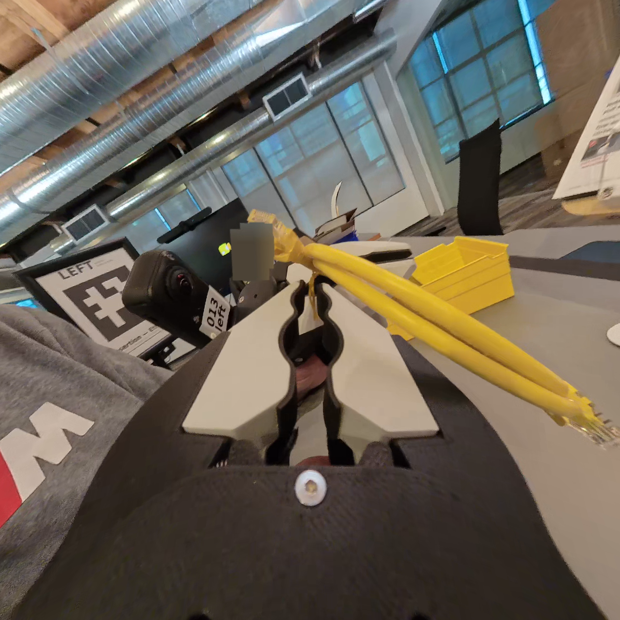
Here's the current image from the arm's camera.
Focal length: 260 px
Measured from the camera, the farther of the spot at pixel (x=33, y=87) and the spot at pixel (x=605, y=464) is the spot at pixel (x=33, y=87).
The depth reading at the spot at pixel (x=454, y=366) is 41 centimeters.
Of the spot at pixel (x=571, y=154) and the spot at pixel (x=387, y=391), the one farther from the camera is the spot at pixel (x=571, y=154).
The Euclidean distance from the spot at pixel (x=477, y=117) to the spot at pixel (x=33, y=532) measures 648 centimeters.
